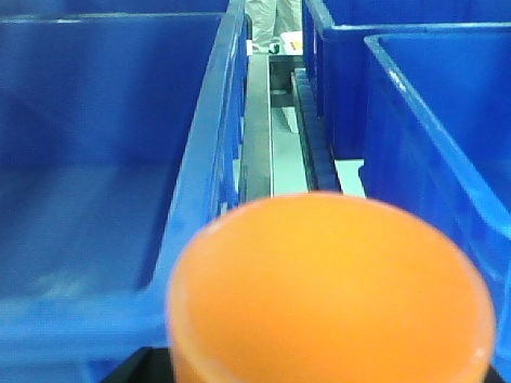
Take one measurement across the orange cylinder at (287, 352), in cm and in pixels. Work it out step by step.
Real size ≈ 4.4 cm
Opposite edges: (172, 352), (490, 352)
Size in the image = 490 - 172 = 318 px
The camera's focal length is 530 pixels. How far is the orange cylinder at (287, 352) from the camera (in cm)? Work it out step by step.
Distance from the camera = focal length × real size / size in the image = 530 × 4.4 / 318 = 7.3 cm
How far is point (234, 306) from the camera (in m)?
0.076
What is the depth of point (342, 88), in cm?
64.9
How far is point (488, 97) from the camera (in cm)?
63.1
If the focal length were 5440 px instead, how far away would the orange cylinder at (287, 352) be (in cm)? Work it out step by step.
Distance from the camera = focal length × real size / size in the image = 5440 × 4.4 / 318 = 75.3 cm
